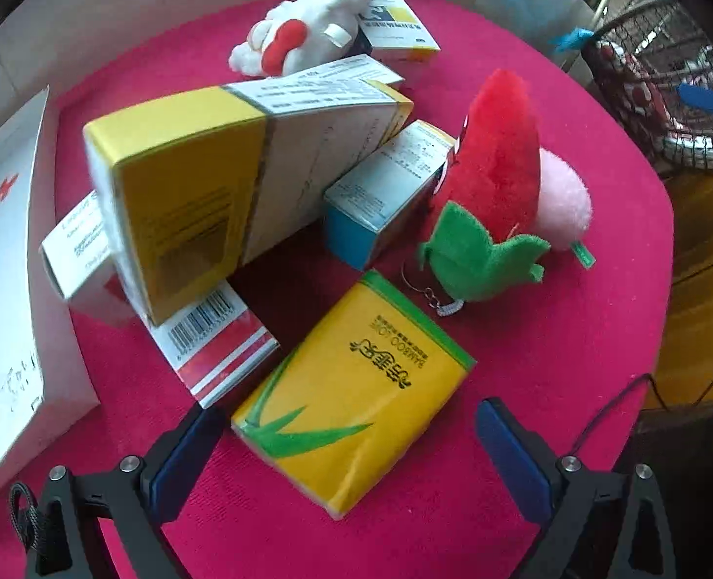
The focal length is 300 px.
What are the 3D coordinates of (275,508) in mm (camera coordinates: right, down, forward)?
(-36, 98, 105)

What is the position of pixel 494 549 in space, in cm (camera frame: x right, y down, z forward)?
(8.0, 14.4, 10.7)

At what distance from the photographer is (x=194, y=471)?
0.244ft

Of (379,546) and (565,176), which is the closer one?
(379,546)

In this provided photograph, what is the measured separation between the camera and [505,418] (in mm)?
88

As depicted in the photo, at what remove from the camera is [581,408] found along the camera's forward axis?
0.469 ft

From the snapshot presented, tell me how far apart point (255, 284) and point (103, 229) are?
0.253 ft

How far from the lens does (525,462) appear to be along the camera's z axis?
6.7 centimetres

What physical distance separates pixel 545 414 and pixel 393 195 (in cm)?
14.6

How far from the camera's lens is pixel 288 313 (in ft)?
0.45

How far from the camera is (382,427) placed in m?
0.09

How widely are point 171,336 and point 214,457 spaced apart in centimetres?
6.1

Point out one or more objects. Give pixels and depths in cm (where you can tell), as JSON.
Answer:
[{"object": "white-and-yellow box", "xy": [396, 31]}, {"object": "red chilli plush", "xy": [494, 168]}, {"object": "blue-and-white box", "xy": [381, 197], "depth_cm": 12.2}, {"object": "wire basket", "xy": [670, 94]}, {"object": "pink pompom", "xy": [562, 202], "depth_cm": 13.1}, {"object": "white plush toy", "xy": [303, 31]}]

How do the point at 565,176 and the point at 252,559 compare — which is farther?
the point at 565,176

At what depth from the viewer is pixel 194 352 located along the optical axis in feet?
0.30

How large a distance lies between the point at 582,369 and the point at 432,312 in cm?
11.9

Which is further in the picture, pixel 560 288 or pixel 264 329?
pixel 560 288

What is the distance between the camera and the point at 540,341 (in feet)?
0.50
